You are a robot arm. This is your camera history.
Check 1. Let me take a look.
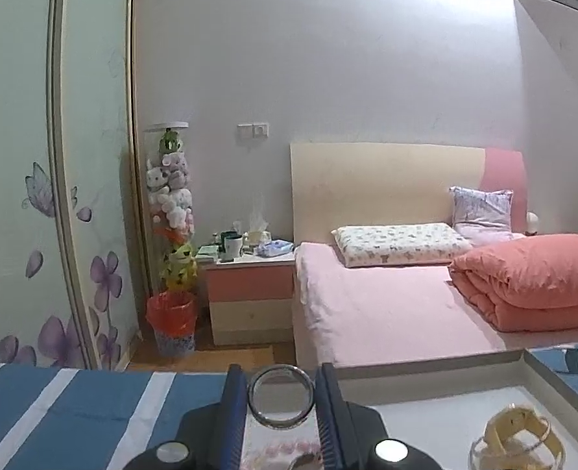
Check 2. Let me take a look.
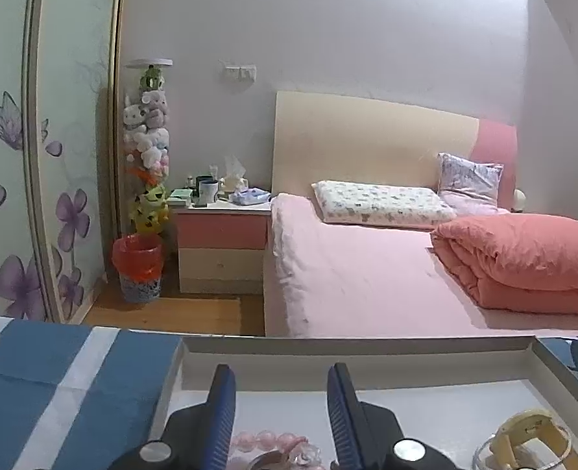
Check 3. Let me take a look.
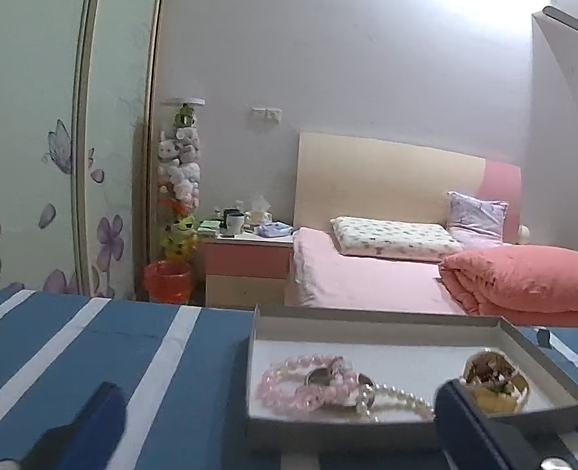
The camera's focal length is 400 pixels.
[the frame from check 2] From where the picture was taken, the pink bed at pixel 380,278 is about 1.27 metres away.
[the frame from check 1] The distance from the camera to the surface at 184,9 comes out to 2.05 metres.
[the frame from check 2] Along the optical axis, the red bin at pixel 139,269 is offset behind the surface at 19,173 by 0.63 metres.
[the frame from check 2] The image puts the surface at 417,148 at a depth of 2.11 metres.
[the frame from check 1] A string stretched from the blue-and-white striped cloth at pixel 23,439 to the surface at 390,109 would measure 2.29 metres.
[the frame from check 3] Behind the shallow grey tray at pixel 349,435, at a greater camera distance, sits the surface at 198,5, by 1.84 metres.
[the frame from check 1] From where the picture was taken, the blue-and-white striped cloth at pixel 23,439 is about 0.29 metres away.
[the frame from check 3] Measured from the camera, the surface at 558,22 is 2.15 metres away.
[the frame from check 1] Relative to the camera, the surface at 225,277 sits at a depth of 1.97 metres.
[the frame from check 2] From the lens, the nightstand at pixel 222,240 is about 1.90 metres away.
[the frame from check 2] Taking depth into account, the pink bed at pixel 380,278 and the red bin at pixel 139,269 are 1.13 metres apart.
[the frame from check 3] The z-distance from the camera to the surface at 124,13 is 1.61 metres.
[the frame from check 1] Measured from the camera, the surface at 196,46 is 2.09 metres away.
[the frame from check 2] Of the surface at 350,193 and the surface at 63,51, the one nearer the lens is the surface at 63,51.
